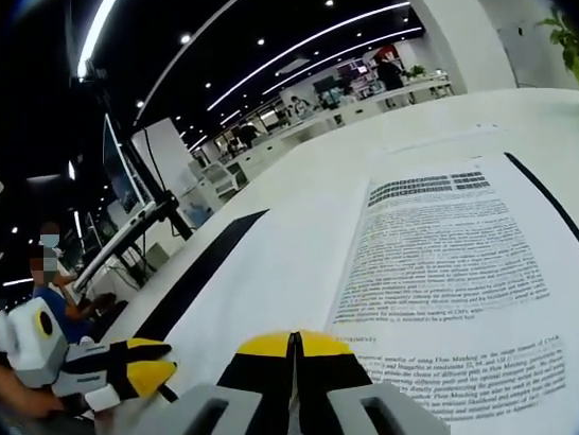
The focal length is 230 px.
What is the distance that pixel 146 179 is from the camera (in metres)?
0.502

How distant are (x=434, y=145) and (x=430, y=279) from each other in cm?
28.3

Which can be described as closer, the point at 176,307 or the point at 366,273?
the point at 366,273

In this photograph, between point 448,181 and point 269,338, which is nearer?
point 269,338

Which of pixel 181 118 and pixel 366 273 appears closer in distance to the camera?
pixel 366 273

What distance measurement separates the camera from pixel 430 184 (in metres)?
0.191

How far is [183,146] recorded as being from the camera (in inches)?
172.17

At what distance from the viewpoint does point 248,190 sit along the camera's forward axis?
659 millimetres

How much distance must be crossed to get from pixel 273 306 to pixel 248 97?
21.491 ft

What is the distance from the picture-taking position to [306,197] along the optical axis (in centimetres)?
35.3

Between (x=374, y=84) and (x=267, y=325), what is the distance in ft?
15.826

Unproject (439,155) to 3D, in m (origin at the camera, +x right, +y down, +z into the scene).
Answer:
(0.208, -0.092, 0.255)

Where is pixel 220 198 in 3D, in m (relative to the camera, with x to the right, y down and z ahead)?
(-1.065, -0.297, 3.335)

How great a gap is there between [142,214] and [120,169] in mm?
148

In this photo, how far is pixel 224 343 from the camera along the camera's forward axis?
150 millimetres

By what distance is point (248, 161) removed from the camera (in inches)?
109.90

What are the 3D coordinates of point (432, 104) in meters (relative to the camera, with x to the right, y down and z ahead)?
(0.499, -0.413, 0.603)

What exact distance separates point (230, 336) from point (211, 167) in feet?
10.804

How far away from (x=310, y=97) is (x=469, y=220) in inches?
255.36

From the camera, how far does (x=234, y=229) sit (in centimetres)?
40.1

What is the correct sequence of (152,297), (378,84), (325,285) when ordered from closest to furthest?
(325,285), (152,297), (378,84)

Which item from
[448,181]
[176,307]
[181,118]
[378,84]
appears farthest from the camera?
[181,118]

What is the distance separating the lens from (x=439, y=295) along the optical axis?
95mm
